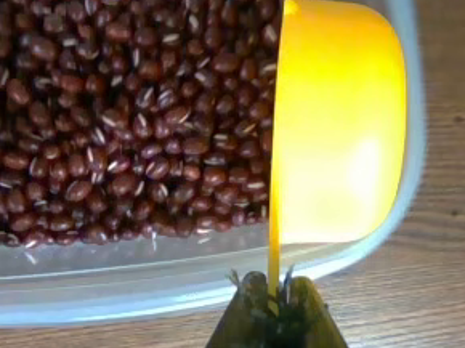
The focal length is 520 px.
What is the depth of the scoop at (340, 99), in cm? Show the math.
Real span: about 5.1 cm
Edges: (334, 240), (345, 3)
Span in pixels = sqrt((345 - 334)^2 + (240 - 3)^2) = 237 px
Depth = focal length * real span / span in pixels = 520 * 5.1 / 237 = 11.2 cm
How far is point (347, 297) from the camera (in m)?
0.218
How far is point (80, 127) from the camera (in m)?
0.156
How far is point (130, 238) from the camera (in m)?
0.163
